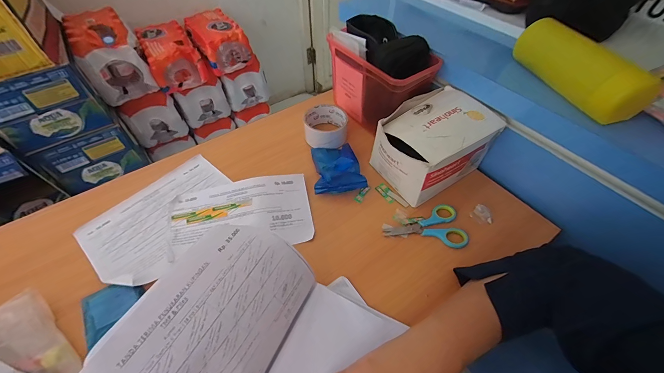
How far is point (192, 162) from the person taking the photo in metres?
0.509

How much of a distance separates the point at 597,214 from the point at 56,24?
5.221ft

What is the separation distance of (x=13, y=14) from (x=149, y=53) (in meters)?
0.360

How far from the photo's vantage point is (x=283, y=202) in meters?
0.440

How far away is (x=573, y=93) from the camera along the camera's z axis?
0.424 meters

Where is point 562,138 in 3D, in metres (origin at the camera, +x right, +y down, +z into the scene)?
(0.309, -0.065, 0.378)

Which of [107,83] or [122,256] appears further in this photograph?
[107,83]

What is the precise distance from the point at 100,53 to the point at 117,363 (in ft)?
3.600

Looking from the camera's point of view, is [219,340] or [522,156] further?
[522,156]

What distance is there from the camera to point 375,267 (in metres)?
0.394

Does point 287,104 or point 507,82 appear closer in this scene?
point 507,82

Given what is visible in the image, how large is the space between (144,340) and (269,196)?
9.71 inches

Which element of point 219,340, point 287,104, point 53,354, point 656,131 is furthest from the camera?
point 287,104

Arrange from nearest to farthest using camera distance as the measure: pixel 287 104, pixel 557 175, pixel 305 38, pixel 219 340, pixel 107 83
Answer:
pixel 219 340 < pixel 557 175 < pixel 107 83 < pixel 305 38 < pixel 287 104

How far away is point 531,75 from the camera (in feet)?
1.416

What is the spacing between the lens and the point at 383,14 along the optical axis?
0.719 meters

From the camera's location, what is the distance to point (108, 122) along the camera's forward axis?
99.8 centimetres

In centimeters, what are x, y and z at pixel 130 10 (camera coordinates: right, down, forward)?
(-95.1, -82.9, 132.9)

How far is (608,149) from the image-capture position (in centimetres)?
34.3

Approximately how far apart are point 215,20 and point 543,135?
131.2 centimetres

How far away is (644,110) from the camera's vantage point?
363mm

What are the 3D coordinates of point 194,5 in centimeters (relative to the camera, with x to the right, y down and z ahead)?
(-68.9, -90.7, 140.9)

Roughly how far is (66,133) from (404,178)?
1138 mm
